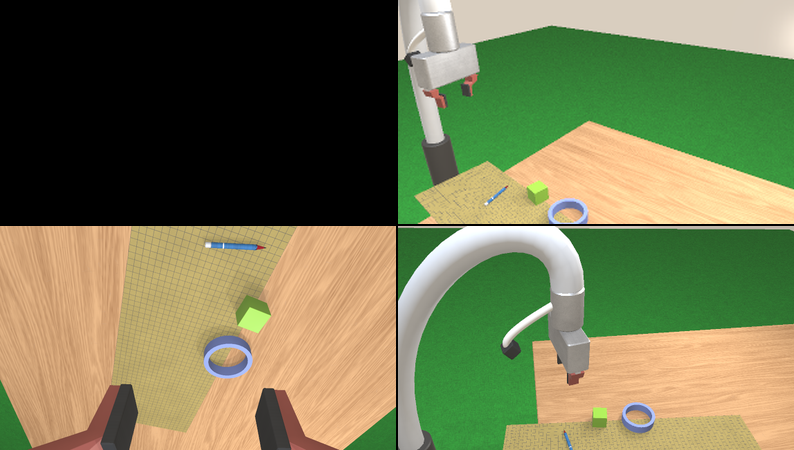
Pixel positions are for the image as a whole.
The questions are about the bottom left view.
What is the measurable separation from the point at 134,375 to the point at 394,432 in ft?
7.413

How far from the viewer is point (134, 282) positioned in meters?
0.395

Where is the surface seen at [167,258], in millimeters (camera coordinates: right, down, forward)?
(-47, -121, 368)

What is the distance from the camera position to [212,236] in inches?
13.59

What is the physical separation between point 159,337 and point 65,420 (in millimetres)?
416

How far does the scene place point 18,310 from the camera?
438 mm

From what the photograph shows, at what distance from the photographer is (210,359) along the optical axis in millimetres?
497

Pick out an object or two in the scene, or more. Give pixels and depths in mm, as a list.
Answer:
- pen [233, 246]: 345 mm
- cube [252, 314]: 380 mm

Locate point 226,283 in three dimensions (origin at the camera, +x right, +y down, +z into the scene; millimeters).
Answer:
(45, -88, 390)

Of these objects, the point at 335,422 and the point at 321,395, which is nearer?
the point at 321,395

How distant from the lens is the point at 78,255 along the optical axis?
0.370 m

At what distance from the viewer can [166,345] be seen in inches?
18.84

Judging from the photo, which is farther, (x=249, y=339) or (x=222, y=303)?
(x=249, y=339)

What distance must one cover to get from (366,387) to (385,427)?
5.886 ft

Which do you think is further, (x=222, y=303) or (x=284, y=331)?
(x=284, y=331)

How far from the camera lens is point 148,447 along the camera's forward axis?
742 millimetres

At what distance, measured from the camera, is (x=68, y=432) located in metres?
0.704

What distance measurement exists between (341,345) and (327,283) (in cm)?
14.2
